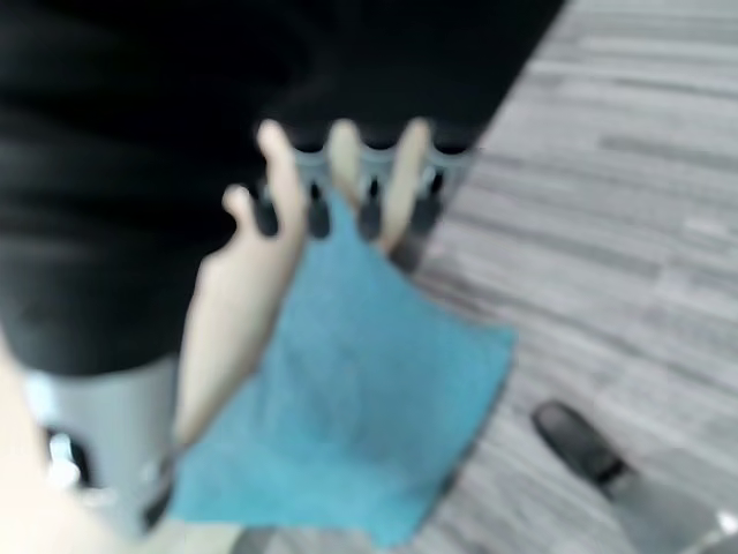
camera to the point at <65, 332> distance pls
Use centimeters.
9.9cm
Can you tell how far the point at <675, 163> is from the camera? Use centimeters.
57.6cm
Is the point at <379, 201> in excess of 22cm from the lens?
nope
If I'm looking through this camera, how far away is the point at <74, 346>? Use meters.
0.103m
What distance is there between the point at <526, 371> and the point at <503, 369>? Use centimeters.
5.5cm
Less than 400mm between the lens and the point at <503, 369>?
nope
